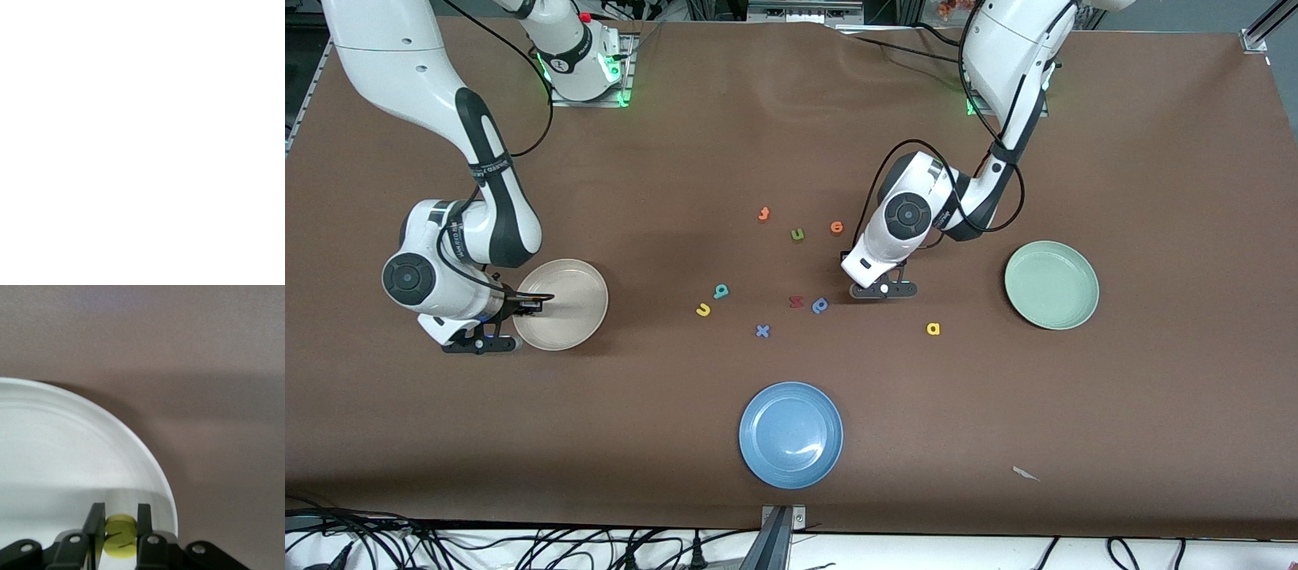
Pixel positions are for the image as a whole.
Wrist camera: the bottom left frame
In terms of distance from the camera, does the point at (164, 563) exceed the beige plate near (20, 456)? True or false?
False.

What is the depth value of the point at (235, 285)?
0.15 m.

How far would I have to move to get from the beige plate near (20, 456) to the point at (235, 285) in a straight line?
0.17 m.

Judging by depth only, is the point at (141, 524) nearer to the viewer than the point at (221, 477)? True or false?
True.

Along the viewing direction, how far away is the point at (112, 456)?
0.17 m.

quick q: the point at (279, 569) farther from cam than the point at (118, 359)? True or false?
True.

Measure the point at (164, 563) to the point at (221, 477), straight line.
0.10 m.

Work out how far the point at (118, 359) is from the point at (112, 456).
0.06 m.

